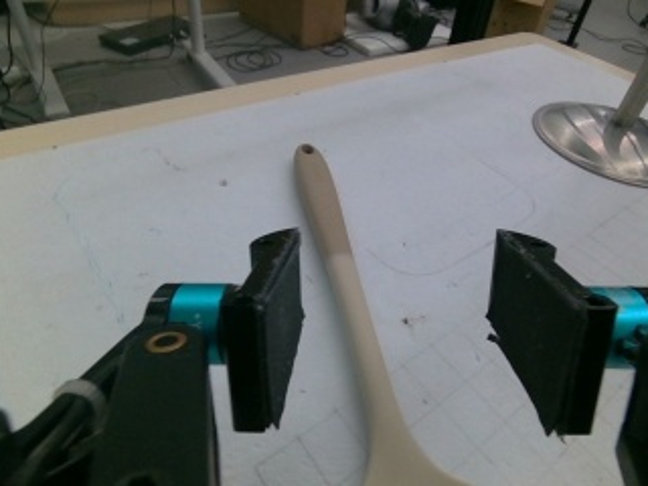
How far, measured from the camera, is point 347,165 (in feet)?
1.09

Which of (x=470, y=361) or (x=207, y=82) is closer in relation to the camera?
(x=470, y=361)

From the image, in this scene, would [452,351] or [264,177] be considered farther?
[264,177]

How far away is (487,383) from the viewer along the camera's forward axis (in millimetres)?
204

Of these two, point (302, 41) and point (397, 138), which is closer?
point (397, 138)

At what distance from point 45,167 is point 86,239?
0.275ft

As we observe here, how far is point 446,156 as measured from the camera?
35.0cm

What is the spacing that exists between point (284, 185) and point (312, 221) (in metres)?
0.05

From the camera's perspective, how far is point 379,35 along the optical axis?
2.33 meters

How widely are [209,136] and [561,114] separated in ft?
1.09

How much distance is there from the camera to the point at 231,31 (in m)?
2.31

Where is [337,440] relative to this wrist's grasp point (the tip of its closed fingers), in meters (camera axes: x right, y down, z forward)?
(-0.012, 0.074, 0.069)

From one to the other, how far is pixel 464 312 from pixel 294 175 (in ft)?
0.49

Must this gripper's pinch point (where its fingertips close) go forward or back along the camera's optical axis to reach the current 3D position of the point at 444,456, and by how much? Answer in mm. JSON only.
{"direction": "forward", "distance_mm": 65}

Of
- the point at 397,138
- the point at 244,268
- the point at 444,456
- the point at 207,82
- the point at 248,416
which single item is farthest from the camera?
the point at 207,82

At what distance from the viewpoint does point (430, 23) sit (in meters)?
2.20

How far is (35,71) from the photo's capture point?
161.8cm

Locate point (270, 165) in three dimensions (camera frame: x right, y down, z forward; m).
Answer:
(-0.038, -0.057, 0.323)

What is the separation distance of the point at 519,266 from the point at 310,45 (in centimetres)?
235.4

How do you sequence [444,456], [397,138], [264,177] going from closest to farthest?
[444,456]
[264,177]
[397,138]

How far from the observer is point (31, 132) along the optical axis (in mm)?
331

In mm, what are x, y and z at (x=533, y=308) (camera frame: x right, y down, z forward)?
(39, 12, 78)

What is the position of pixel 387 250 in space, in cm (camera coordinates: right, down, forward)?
(3.9, 0.4, 26.7)

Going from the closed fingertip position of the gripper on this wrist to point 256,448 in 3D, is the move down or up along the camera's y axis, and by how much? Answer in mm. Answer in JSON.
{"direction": "down", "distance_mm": 75}

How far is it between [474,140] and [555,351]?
0.33 m

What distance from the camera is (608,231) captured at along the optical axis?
0.967 ft

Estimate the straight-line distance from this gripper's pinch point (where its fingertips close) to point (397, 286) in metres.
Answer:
0.14
